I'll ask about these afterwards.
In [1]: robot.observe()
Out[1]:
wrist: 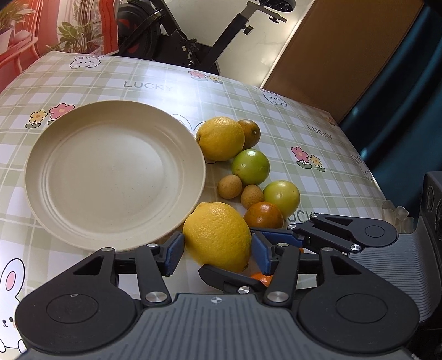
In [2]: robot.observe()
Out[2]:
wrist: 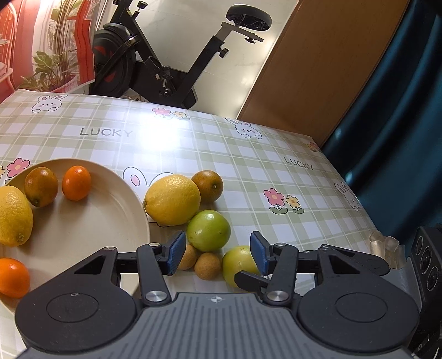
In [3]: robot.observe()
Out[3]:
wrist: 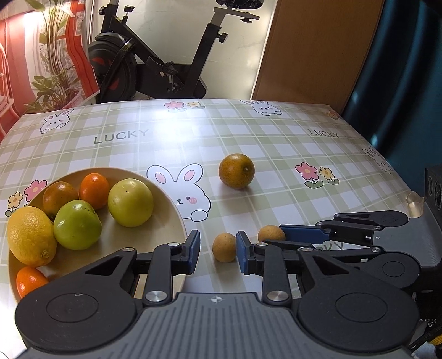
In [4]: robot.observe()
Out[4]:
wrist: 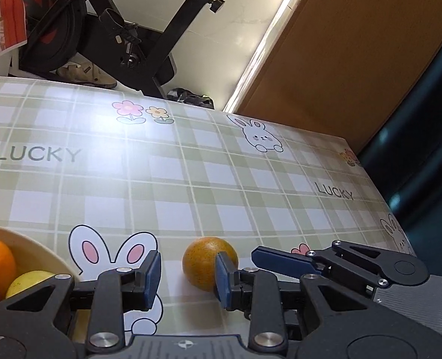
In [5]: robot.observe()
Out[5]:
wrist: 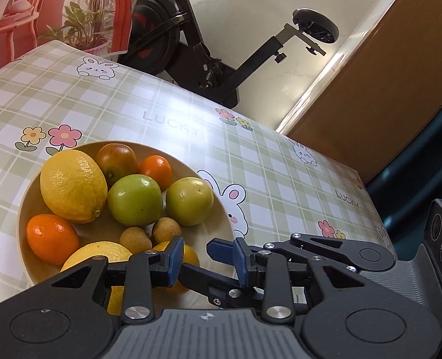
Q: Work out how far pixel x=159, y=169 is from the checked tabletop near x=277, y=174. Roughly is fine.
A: roughly 23 cm
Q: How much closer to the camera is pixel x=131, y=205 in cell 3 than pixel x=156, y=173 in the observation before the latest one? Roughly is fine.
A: 11 cm
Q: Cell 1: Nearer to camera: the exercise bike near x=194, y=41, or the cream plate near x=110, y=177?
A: the cream plate
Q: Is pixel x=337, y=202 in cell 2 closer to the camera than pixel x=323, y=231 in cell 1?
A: no
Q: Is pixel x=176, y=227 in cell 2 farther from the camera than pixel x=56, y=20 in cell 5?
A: no
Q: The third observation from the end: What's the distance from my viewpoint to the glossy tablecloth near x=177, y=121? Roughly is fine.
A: roughly 34 cm
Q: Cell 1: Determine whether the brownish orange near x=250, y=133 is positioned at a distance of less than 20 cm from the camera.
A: no
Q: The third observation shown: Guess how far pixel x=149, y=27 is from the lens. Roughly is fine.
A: roughly 94 cm
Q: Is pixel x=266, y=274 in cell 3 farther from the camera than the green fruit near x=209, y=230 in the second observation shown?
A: no
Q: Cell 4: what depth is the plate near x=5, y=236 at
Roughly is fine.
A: roughly 14 cm
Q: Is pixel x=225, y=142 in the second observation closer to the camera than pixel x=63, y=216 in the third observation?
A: no
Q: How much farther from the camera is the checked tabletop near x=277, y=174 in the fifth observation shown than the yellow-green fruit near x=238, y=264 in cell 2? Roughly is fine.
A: 21 cm
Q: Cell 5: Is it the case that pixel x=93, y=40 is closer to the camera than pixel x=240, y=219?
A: no
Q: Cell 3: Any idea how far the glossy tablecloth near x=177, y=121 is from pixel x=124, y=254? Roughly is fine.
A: roughly 30 cm
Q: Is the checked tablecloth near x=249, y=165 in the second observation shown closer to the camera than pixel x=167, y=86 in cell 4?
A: yes
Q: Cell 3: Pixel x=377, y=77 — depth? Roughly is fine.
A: roughly 41 cm
